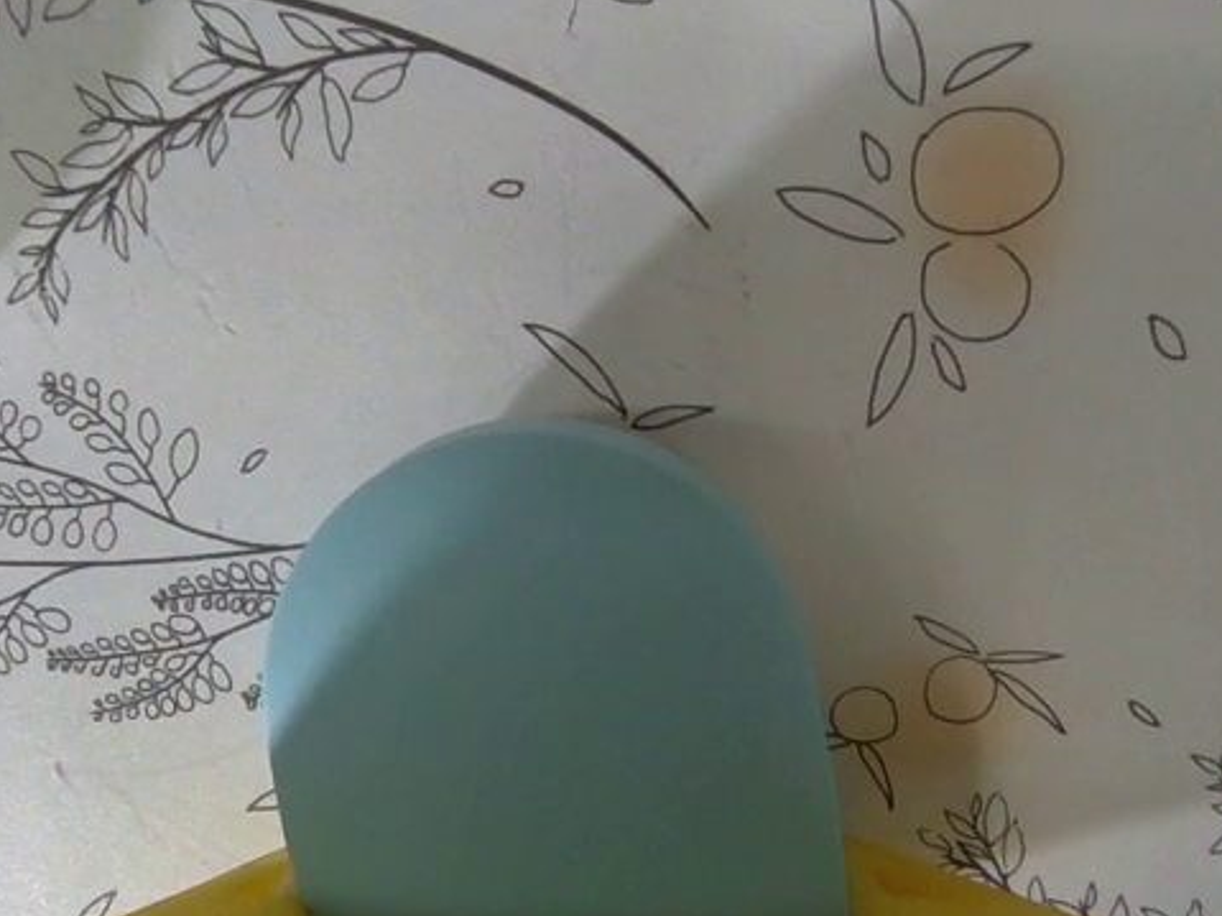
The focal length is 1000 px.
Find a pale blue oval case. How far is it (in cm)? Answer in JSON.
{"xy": [549, 761], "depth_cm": 6.9}
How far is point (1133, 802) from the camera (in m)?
0.09
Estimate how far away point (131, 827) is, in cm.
10.0
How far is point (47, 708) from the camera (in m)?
0.10
